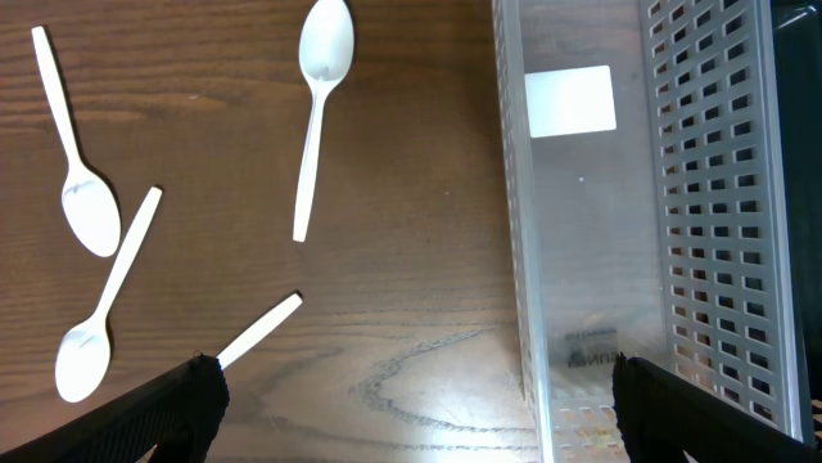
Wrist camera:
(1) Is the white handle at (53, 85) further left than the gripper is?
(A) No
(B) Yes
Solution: B
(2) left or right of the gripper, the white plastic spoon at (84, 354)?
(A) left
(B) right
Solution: A
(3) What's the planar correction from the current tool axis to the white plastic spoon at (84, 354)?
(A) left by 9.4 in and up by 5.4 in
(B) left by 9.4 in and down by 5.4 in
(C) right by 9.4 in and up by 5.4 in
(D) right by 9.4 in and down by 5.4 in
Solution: B
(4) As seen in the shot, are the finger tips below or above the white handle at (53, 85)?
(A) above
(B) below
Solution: B
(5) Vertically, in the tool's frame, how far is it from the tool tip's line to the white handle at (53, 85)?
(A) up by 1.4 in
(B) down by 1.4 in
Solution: A
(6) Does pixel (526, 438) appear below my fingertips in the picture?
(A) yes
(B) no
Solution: A
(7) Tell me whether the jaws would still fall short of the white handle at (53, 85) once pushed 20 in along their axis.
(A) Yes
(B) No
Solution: B
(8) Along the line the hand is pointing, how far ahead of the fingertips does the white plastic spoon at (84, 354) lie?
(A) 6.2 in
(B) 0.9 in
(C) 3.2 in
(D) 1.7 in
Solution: A
